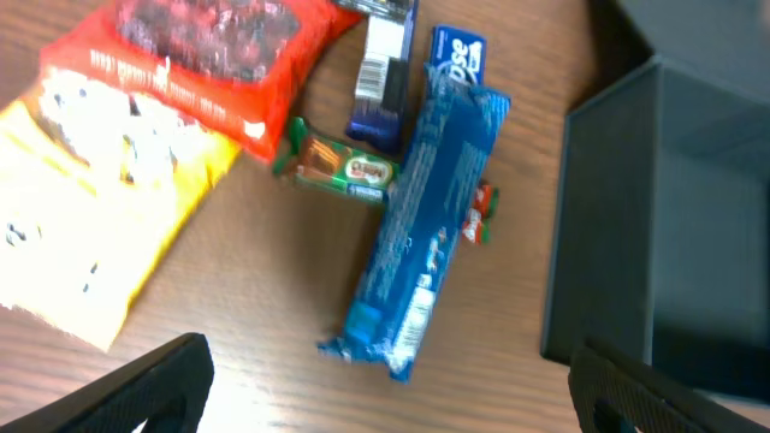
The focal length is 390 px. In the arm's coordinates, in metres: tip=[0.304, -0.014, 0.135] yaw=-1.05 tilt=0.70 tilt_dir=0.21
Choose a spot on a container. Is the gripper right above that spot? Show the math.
Container: at (651, 229)
Where the gripper would land: (326, 320)
Offset right in the picture ≈ 0.160 m
Offset up in the picture ≈ 0.050 m
Picture right, in the arm's axes = (cos(yaw), sin(yaw)) = (cos(-1.05), sin(-1.05)) = (0.498, -0.867)
Picture up, in the arm's axes = (-sin(yaw), cos(yaw)) = (0.867, 0.498)
Move = offset right × picture right + offset up × picture up = 0.160 × (0.498, -0.867) + 0.050 × (0.867, 0.498) = (0.123, -0.114) m
Target = tip + move = (0.304, -0.014) + (0.123, -0.114) = (0.427, -0.128) m
Length of the move = √(0.123² + (-0.114)²) = 0.168 m
Lined up (within 0.02 m)? 0.168 ≥ 0.02, so no
